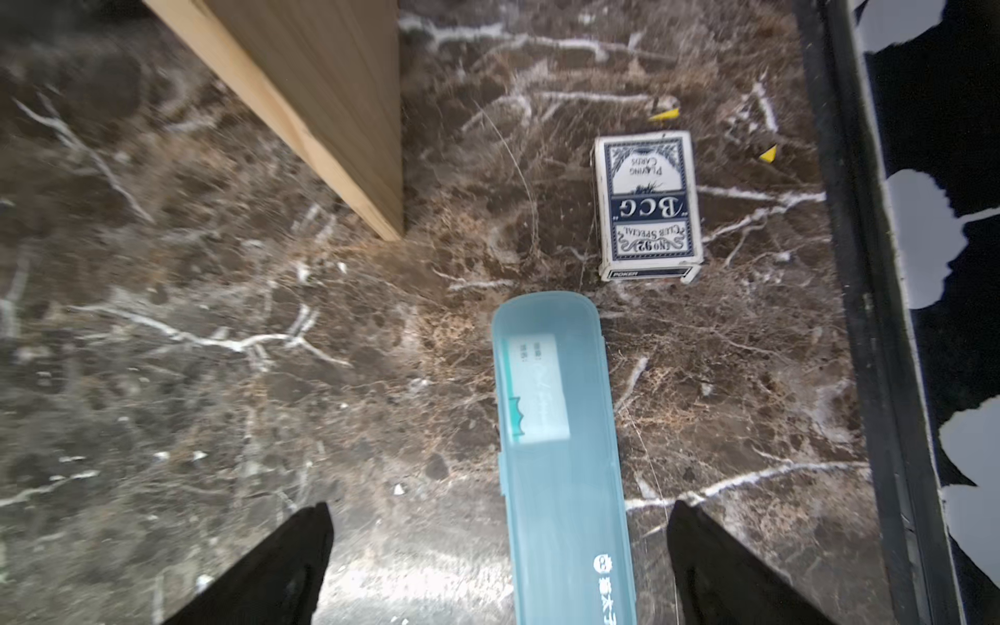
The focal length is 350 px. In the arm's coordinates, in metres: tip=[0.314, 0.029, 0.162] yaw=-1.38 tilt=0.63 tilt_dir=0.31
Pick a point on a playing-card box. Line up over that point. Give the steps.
Playing-card box: at (647, 198)
Spot straight below the gripper: (514, 439)
Error right in the image ≈ 0.092 m
Error up in the image ≈ 0.153 m
Image right, in the arm's axes = (cos(yaw), sin(yaw)) = (cos(-1.38), sin(-1.38)) = (0.190, -0.982)
Image up, in the arm's axes = (-sin(yaw), cos(yaw)) = (0.982, 0.190)
Move = error right · image right + error up · image up = 0.092 · (0.190, -0.982) + 0.153 · (0.982, 0.190) = (0.168, -0.061) m
Target = tip + move = (0.314, 0.029) + (0.168, -0.061) = (0.482, -0.032) m
Distance to move = √(0.168² + (-0.061)²) = 0.179 m
Already lined up (within 0.02 m)? 0.179 ≥ 0.02, so no
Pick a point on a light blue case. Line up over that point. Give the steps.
Light blue case: at (560, 474)
Spot straight below the gripper: (514, 439)
Error right in the image ≈ 0.029 m
Error up in the image ≈ -0.019 m
Image right, in the arm's axes = (cos(yaw), sin(yaw)) = (cos(-1.38), sin(-1.38)) = (0.190, -0.982)
Image up, in the arm's axes = (-sin(yaw), cos(yaw)) = (0.982, 0.190)
Move = error right · image right + error up · image up = 0.029 · (0.190, -0.982) + (-0.019) · (0.982, 0.190) = (-0.013, -0.032) m
Target = tip + move = (0.314, 0.029) + (-0.013, -0.032) = (0.301, -0.003) m
Distance to move = √((-0.013)² + (-0.032)²) = 0.035 m
Already lined up (within 0.02 m)? 0.035 ≥ 0.02, so no
